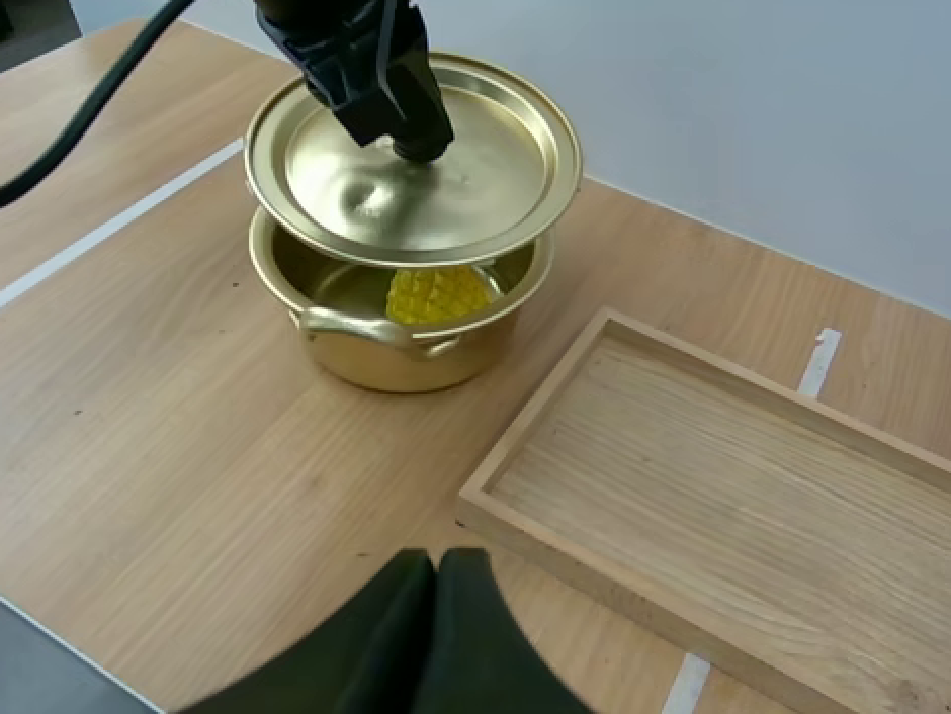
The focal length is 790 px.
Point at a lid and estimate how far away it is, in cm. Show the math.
Pixel: (377, 209)
Edge pixels: (255, 196), (575, 134)
Size in the image = sqrt((575 - 255)^2 + (196 - 134)^2) = 326 px
Actual size ≈ 16.9 cm
Depth = focal length * actual size / size in the image = 790 * 16.9 / 326 = 41.0 cm
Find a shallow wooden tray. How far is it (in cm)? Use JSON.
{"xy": [818, 555], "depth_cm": 38.6}
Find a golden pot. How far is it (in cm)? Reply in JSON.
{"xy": [464, 350], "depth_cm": 41.5}
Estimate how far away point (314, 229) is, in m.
0.368
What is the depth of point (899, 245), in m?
0.512
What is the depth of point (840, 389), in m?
0.474
